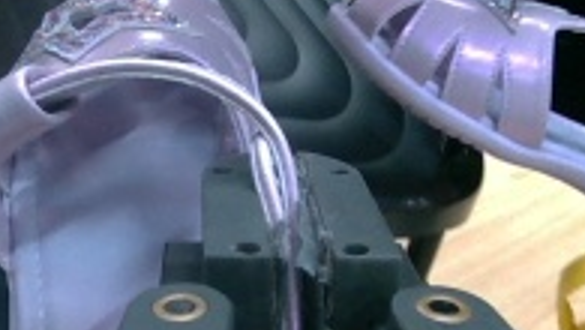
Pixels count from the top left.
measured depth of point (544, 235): 18 in
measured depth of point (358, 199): 4 in
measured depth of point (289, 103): 12 in
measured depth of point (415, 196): 11 in
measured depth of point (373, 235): 4 in
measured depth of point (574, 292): 10 in
